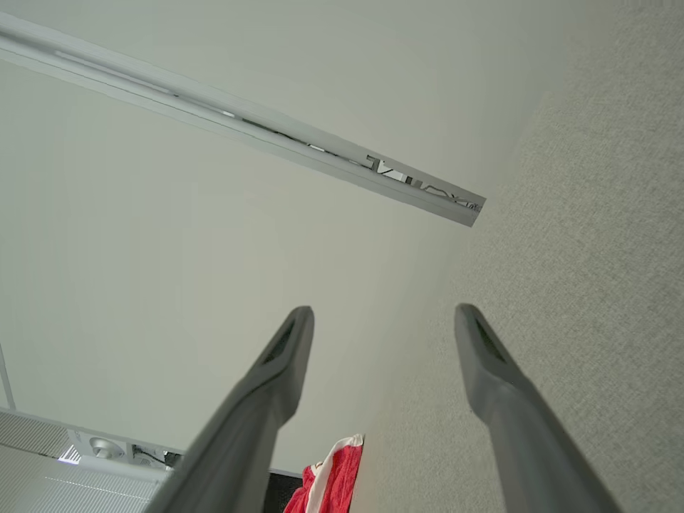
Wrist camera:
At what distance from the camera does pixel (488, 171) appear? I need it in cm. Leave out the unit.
58.4
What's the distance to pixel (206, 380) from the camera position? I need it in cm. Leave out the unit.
86.2
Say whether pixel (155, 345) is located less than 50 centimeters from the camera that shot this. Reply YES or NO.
NO.
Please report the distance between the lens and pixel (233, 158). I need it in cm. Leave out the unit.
59.7
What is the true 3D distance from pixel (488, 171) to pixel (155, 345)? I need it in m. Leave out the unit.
0.781
